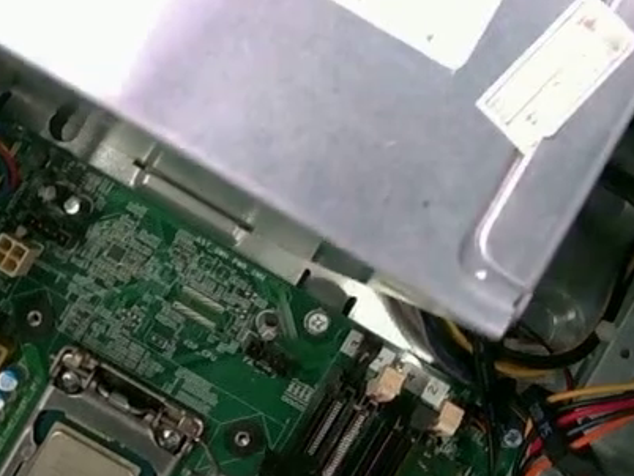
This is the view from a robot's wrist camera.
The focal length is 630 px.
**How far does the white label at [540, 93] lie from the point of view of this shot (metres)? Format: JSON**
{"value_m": 0.057}

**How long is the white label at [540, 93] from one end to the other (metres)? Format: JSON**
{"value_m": 0.015}

